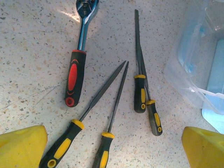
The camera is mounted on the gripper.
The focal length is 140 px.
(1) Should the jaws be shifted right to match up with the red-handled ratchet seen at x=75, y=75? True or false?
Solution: false
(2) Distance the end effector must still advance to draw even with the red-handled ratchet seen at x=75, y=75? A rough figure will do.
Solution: 3 in
